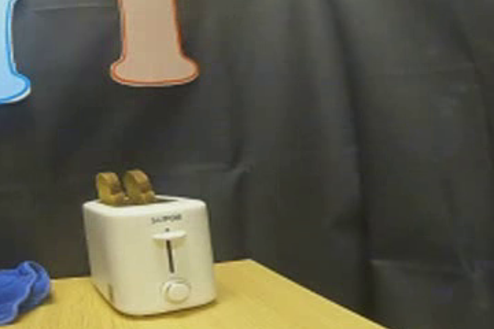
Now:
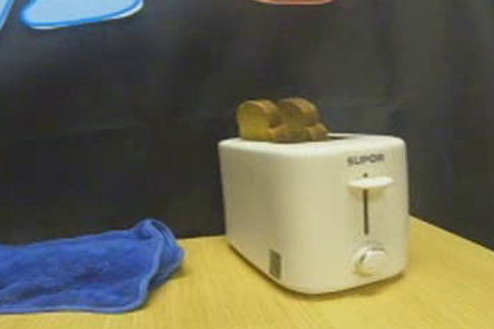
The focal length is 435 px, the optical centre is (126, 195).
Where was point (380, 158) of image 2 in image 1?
[179, 217]
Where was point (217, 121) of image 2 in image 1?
[84, 185]
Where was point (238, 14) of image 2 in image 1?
[111, 94]
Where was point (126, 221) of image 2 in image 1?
[11, 262]
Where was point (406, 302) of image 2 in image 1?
[209, 323]
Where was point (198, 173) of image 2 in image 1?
[67, 226]
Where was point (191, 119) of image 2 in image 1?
[65, 183]
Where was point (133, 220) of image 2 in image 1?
[16, 261]
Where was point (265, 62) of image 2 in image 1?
[131, 133]
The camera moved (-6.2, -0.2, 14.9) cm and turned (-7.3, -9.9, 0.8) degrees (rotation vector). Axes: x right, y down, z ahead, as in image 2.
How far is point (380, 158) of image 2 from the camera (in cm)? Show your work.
In image 1: (179, 217)
Lens distortion: too large to triangulate
Depth ≈ 30.1 cm
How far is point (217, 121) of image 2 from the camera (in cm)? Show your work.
In image 1: (84, 185)
Lens distortion: too large to triangulate
Depth ≈ 54.5 cm
